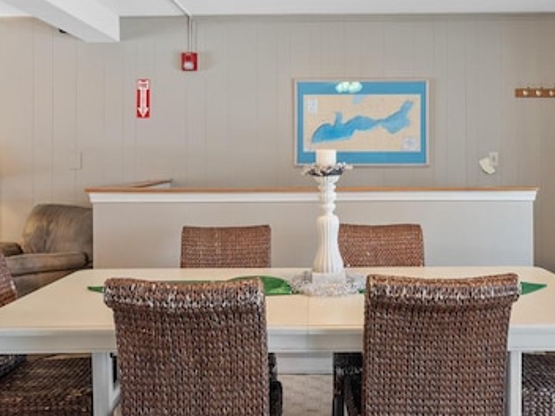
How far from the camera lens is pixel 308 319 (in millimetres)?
2056

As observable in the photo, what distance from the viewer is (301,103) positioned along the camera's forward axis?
201 inches

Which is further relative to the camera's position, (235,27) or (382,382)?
(235,27)

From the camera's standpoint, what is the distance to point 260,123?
518cm

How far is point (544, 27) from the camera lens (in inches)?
192

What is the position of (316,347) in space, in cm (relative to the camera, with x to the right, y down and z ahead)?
(12, 41, 199)

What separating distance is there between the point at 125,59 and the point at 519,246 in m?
3.29

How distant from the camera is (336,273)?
2.52 meters

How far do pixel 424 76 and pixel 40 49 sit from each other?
3019mm

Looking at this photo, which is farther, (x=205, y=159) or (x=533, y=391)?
(x=205, y=159)

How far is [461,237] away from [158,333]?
257 cm

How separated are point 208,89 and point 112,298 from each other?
3.62 meters

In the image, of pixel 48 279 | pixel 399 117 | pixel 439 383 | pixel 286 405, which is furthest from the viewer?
pixel 399 117

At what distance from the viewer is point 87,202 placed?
17.7 feet

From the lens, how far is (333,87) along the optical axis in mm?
5068

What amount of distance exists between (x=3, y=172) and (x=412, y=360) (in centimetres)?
440

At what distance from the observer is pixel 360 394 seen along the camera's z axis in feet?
7.03

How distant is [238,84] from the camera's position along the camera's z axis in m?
5.18

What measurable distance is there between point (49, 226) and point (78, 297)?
267 cm

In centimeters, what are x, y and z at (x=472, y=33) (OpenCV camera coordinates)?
(151, -135, 495)

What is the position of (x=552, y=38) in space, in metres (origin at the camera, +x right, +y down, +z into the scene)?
(2.12, -1.30, 4.88)

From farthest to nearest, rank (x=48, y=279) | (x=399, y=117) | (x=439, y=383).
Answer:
(x=399, y=117) > (x=48, y=279) > (x=439, y=383)

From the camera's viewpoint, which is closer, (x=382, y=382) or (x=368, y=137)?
(x=382, y=382)
